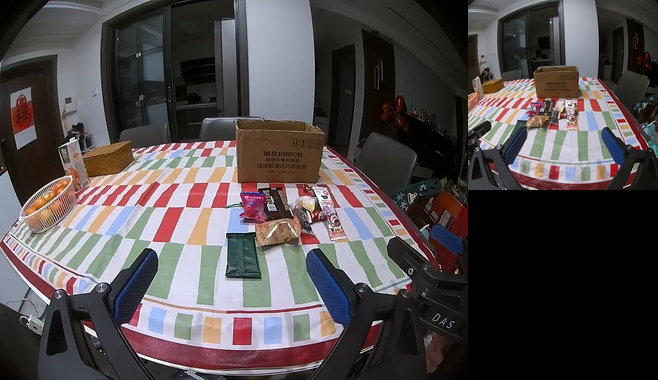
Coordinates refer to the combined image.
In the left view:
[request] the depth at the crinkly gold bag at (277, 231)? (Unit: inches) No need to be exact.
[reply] 12 in
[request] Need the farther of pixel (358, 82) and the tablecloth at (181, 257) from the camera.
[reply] pixel (358, 82)
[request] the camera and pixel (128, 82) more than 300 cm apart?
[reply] no
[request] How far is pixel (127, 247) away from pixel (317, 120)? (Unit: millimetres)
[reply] 3902 mm
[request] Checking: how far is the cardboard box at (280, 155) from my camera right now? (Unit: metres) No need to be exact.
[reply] 0.45 m
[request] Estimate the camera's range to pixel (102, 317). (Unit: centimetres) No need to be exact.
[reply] 4 cm
